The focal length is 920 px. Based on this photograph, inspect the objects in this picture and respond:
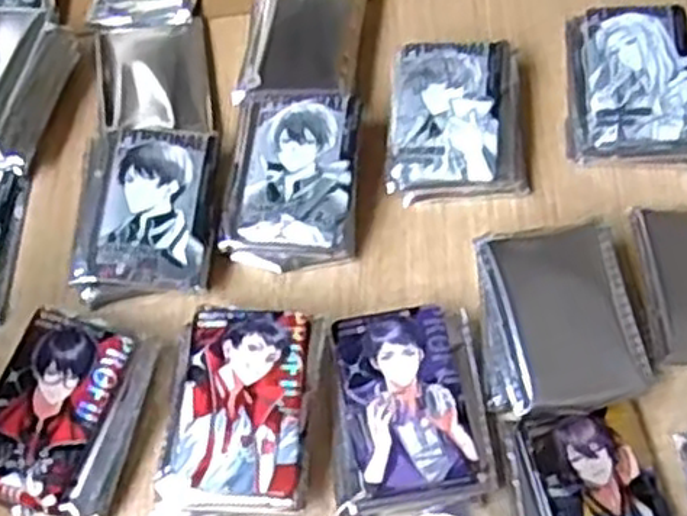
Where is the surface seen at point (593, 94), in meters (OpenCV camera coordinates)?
(0.131, -0.085, 0.498)

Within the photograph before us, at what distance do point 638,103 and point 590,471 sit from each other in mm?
199

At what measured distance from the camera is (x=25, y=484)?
1.282 ft

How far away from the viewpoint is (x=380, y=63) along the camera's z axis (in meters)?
0.546

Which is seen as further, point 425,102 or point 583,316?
point 425,102

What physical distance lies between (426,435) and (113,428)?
0.140 m

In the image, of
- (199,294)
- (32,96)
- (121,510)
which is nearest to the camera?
(121,510)

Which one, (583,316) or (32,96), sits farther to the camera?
(32,96)

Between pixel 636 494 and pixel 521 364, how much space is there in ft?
0.246

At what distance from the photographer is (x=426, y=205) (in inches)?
19.26

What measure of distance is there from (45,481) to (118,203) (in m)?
0.145

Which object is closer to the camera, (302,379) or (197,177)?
(302,379)

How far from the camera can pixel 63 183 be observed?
504 mm

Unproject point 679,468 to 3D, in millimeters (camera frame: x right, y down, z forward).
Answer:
(150, 94, 411)

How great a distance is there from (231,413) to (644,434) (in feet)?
0.613

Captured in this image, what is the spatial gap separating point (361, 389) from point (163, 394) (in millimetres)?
97

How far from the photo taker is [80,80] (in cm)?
54.4

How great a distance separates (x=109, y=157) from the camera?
47.6 cm

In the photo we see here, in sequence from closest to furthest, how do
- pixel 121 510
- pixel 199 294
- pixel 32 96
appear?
pixel 121 510 < pixel 199 294 < pixel 32 96

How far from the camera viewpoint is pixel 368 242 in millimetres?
481

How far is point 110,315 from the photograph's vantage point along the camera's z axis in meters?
0.463

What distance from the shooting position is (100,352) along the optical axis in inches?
16.39

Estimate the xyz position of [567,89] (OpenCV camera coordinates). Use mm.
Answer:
(124, -93, 525)
